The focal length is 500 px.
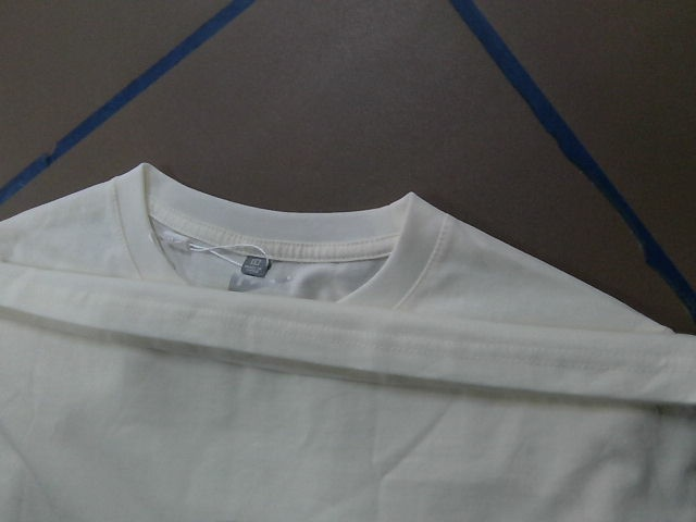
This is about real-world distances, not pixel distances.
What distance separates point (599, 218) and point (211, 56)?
243mm

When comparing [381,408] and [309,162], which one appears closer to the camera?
[381,408]

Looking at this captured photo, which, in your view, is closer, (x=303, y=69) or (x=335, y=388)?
(x=335, y=388)

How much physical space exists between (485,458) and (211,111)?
25.0cm

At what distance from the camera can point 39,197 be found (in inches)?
12.85

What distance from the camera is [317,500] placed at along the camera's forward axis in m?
0.271

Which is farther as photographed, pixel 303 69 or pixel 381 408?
pixel 303 69

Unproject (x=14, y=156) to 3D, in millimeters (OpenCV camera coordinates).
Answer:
(-224, -69, 335)

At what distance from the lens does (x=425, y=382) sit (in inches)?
10.33

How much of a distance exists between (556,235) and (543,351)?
0.060 meters

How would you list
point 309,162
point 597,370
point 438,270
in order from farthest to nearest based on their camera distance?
point 309,162 > point 438,270 > point 597,370

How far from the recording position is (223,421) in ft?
0.932

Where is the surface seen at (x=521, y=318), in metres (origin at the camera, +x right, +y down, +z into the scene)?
(0.088, 0.030, 0.256)

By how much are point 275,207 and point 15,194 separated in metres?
0.182

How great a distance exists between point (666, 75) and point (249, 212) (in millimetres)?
230

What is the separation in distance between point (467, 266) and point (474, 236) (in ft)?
0.054

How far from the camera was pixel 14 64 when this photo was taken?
34.3cm

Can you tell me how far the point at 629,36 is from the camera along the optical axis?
0.256 meters

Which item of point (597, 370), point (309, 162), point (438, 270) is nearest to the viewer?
point (597, 370)

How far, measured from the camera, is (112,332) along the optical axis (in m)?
0.305

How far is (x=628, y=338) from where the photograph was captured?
0.233 m

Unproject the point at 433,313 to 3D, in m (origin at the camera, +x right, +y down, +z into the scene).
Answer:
(0.045, 0.029, 0.266)

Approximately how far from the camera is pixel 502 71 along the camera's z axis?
0.270 metres
